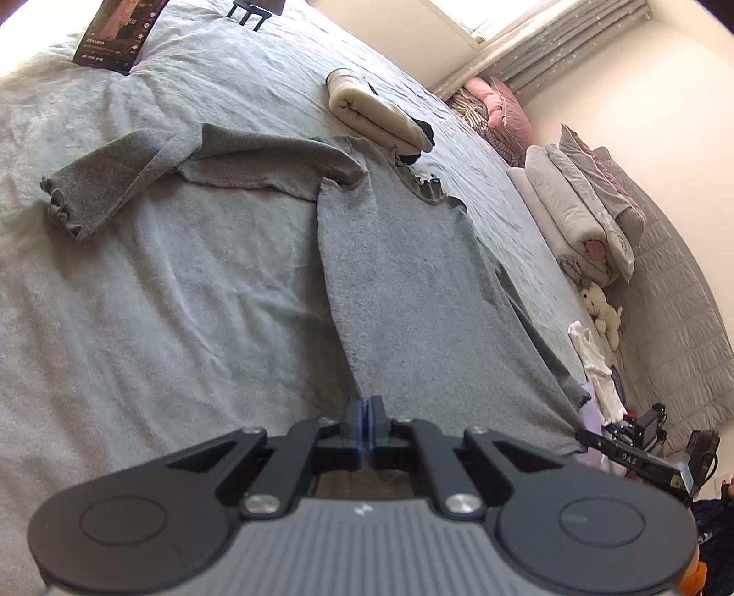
Of the spot at pixel [522, 524] and the spot at pixel [284, 238], the one nearer the lens is the spot at pixel [522, 524].
Of the spot at pixel [119, 274] and the spot at pixel [483, 237], the one nearer the lens is the spot at pixel [119, 274].
Of the spot at pixel [227, 139] and the spot at pixel [431, 443], the one nearer the lens is the spot at pixel [431, 443].
The Euclidean distance from the spot at pixel [284, 238] to the spot at pixel [119, 274] measures 139mm.
The distance from the camera to the spot at pixel [525, 85] is 2000mm.
